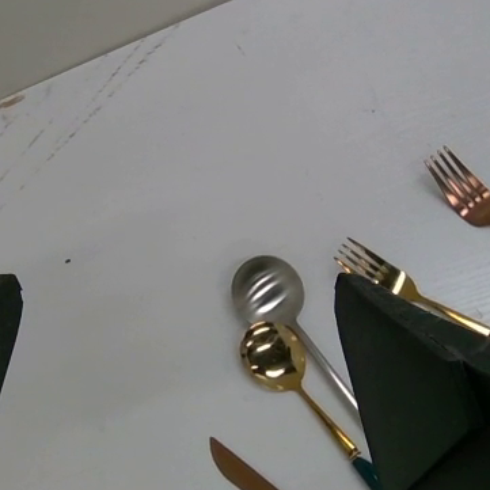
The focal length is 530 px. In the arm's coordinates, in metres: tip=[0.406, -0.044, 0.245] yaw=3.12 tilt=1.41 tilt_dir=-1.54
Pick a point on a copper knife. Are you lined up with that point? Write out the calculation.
Copper knife: pixel (234, 467)
Going straight down, the gripper lands at: (286, 418)
Gap right in the picture ~ -0.036 m
Gap up in the picture ~ -0.028 m
Picture right, in the arm's axes = (cos(yaw), sin(yaw)) = (cos(3.12), sin(3.12)) = (-1.000, 0.022)
Picture up, in the arm's axes = (-sin(yaw), cos(yaw)) = (-0.022, -1.000)
Move = gap right * picture right + gap up * picture up = -0.036 * (-1.000, 0.022) + (-0.028) * (-0.022, -1.000) = (0.037, 0.027) m
New position = tip + move = (0.406, -0.044) + (0.037, 0.027) = (0.443, -0.017) m
Length of the move = sqrt(0.037**2 + 0.027**2) = 0.046 m
Lined up (within 0.02 m)? 0.046 >= 0.02, so no
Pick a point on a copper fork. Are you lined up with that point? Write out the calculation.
Copper fork: pixel (471, 200)
Going straight down, the gripper lands at: (286, 418)
Gap right in the picture ~ 0.140 m
Gap up in the picture ~ 0.134 m
Picture right, in the arm's axes = (cos(yaw), sin(yaw)) = (cos(3.12), sin(3.12)) = (-1.000, 0.022)
Picture up, in the arm's axes = (-sin(yaw), cos(yaw)) = (-0.022, -1.000)
Move = gap right * picture right + gap up * picture up = 0.140 * (-1.000, 0.022) + 0.134 * (-0.022, -1.000) = (-0.143, -0.131) m
New position = tip + move = (0.406, -0.044) + (-0.143, -0.131) = (0.263, -0.175) m
Length of the move = sqrt((-0.143)**2 + (-0.131)**2) = 0.194 m
Lined up (within 0.02 m)? 0.194 >= 0.02, so no
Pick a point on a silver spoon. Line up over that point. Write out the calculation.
Silver spoon: pixel (266, 284)
Going straight down, the gripper lands at: (286, 418)
Gap right in the picture ~ -0.003 m
Gap up in the picture ~ 0.083 m
Picture right, in the arm's axes = (cos(yaw), sin(yaw)) = (cos(3.12), sin(3.12)) = (-1.000, 0.022)
Picture up, in the arm's axes = (-sin(yaw), cos(yaw)) = (-0.022, -1.000)
Move = gap right * picture right + gap up * picture up = -0.003 * (-1.000, 0.022) + 0.083 * (-0.022, -1.000) = (0.001, -0.083) m
New position = tip + move = (0.406, -0.044) + (0.001, -0.083) = (0.407, -0.127) m
Length of the move = sqrt(0.001**2 + (-0.083)**2) = 0.083 m
Lined up before moving (within 0.02 m)? 0.083 >= 0.02, so no
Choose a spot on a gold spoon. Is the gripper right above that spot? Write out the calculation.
Gold spoon: pixel (273, 352)
Going straight down, the gripper lands at: (286, 418)
Gap right in the picture ~ -0.002 m
Gap up in the picture ~ 0.037 m
Picture right, in the arm's axes = (cos(yaw), sin(yaw)) = (cos(3.12), sin(3.12)) = (-1.000, 0.022)
Picture up, in the arm's axes = (-sin(yaw), cos(yaw)) = (-0.022, -1.000)
Move = gap right * picture right + gap up * picture up = -0.002 * (-1.000, 0.022) + 0.037 * (-0.022, -1.000) = (0.001, -0.037) m
New position = tip + move = (0.406, -0.044) + (0.001, -0.037) = (0.407, -0.081) m
Length of the move = sqrt(0.001**2 + (-0.037)**2) = 0.037 m
Lined up (within 0.02 m)? 0.037 >= 0.02, so no
